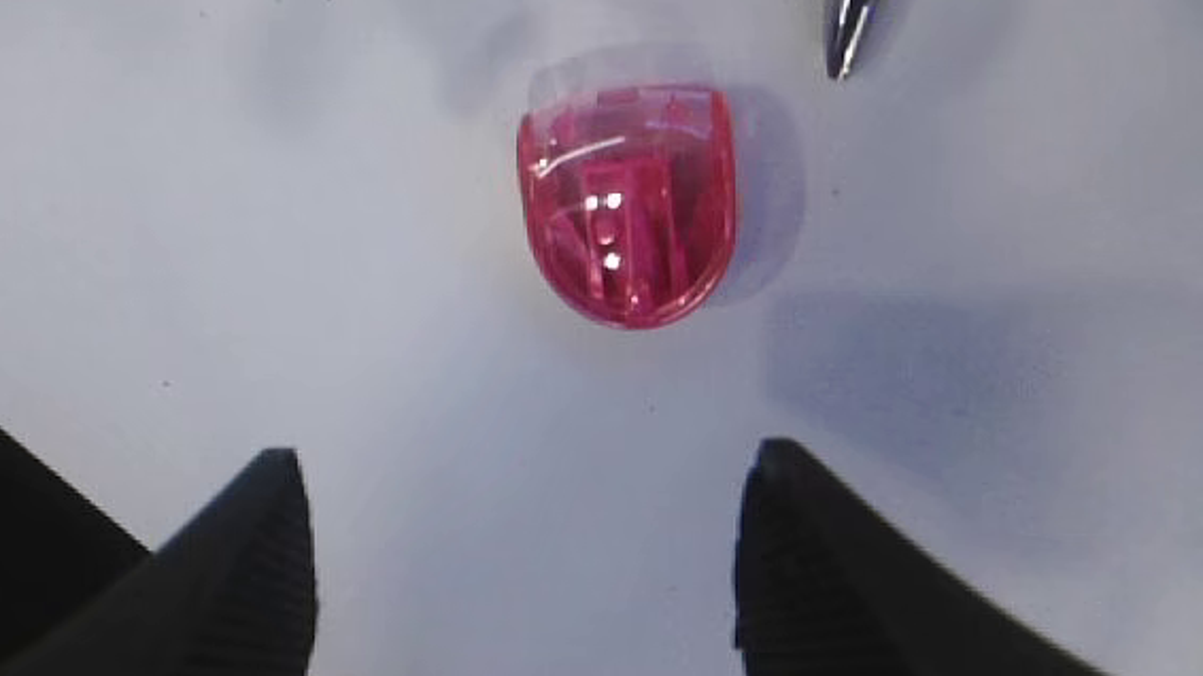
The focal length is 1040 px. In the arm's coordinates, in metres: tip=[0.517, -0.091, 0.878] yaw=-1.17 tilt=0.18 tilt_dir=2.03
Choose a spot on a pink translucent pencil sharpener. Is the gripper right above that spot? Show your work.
Pink translucent pencil sharpener: at (623, 166)
Where the gripper would land: (576, 244)
Gap right in the image ≈ 0.007 m
Gap up in the image ≈ 0.014 m
Image right, in the arm's axes = (cos(yaw), sin(yaw)) = (cos(-1.17), sin(-1.17)) = (0.390, -0.921)
Image up, in the arm's axes = (-sin(yaw), cos(yaw)) = (0.921, 0.390)
Move = gap right * image right + gap up * image up = 0.007 * (0.390, -0.921) + 0.014 * (0.921, 0.390) = (0.016, -0.001) m
Target = tip + move = (0.517, -0.091) + (0.016, -0.001) = (0.533, -0.092) m
Distance to move = sqrt(0.016^2 + (-0.001)^2) = 0.016 m
Lined up (within 0.02 m)? 0.016 < 0.02, so yes
